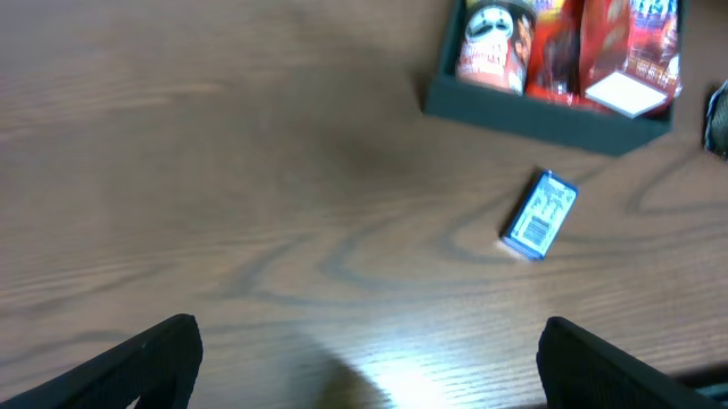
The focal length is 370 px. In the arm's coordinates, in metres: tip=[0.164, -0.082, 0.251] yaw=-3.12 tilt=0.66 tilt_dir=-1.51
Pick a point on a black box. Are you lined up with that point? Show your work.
Black box: at (607, 134)
Where the gripper would land if lowered vertically: (372, 295)
Error right in the picture ≈ 0.208 m
Error up in the picture ≈ 0.143 m
Picture right, in the arm's axes = (cos(yaw), sin(yaw)) = (cos(-3.12), sin(-3.12)) = (-1.000, -0.022)
Picture up, in the arm's axes = (-sin(yaw), cos(yaw)) = (0.022, -1.000)
Move = error right × picture right + error up × picture up = 0.208 × (-1.000, -0.022) + 0.143 × (0.022, -1.000) = (-0.205, -0.148) m
Target = tip + move = (0.164, -0.082) + (-0.205, -0.148) = (-0.041, -0.230) m
Length of the move = √((-0.205)² + (-0.148)²) = 0.253 m
Lined up (within 0.02 m)? 0.253 ≥ 0.02, so no
